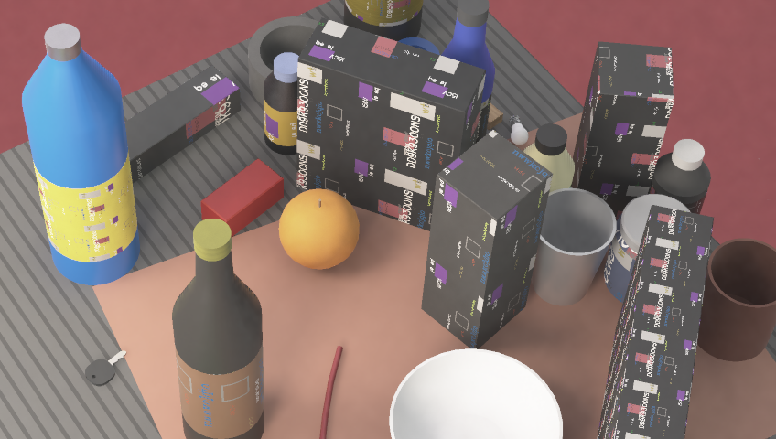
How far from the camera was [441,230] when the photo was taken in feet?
4.942

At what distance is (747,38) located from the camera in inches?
113.00

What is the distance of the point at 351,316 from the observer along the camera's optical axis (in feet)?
5.301

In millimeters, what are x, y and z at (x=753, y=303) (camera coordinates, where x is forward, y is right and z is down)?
(1642, 367, 84)

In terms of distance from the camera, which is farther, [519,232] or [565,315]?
[565,315]

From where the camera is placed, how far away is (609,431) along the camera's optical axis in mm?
1379

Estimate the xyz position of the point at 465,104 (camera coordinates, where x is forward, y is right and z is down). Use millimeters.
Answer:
(1528, 72, -107)

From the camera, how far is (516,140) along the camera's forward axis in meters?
1.748

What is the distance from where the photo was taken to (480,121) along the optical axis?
1664mm

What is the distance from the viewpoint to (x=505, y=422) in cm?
154.6

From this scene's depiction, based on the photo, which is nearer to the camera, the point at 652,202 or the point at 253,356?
the point at 253,356

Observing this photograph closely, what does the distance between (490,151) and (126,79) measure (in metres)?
1.387

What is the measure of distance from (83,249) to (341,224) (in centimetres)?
25.0

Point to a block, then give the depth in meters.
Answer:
(244,197), 1.657 meters

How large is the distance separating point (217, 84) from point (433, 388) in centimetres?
42.4

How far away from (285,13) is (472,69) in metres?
1.341

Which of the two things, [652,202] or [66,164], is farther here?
[652,202]

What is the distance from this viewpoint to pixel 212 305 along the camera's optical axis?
1342mm
